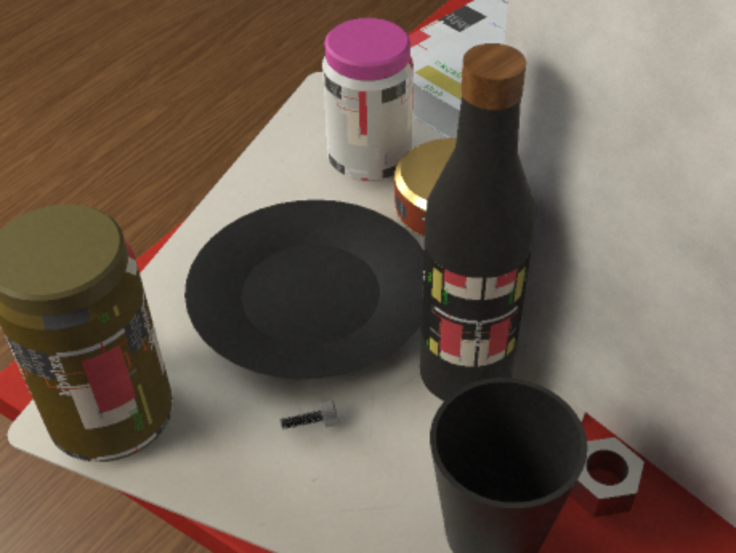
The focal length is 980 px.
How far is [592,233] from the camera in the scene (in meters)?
0.518

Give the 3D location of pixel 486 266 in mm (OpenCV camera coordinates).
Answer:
(63, -5, 520)

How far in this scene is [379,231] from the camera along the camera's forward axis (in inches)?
27.69

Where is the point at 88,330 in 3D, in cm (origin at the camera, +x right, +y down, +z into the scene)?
(-14.1, 2.8, 50.2)

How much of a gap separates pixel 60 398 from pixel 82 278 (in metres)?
0.083

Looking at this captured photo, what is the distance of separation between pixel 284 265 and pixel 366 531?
21.6cm

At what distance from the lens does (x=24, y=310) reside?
1.609 ft

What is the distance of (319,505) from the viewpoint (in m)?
0.562

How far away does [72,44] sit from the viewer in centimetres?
226.7

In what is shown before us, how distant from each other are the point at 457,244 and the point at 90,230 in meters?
0.190

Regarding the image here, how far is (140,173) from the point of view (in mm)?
1948

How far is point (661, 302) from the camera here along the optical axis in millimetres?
502

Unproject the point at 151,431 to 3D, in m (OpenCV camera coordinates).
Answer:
(-0.127, 0.092, 0.582)

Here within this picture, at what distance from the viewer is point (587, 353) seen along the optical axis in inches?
22.56

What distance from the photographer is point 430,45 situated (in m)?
0.829
